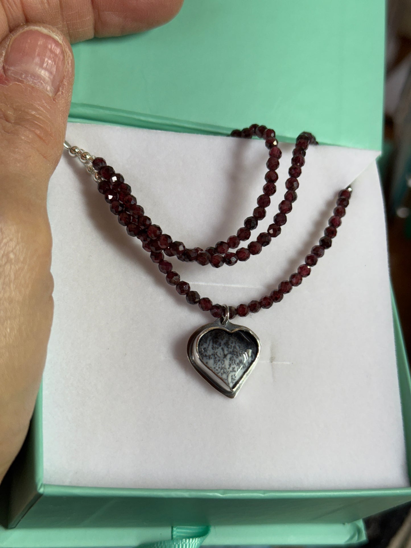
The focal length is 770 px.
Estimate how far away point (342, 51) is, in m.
0.248
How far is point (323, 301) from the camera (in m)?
0.229
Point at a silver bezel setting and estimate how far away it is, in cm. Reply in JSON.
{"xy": [206, 368], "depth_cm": 20.9}
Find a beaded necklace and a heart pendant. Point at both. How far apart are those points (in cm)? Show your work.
Beaded necklace: at (222, 336), depth ≈ 21.4 cm
Heart pendant: at (224, 354), depth ≈ 21.2 cm
Gap in the image plane ≈ 0.5 cm
Depth gap = 21.4 − 21.2 = 0.2 cm
Total distance = √(gap in the image plane² + depth gap²) = √(0.5² + 0.2²) = 0.5 cm
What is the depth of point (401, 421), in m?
0.226
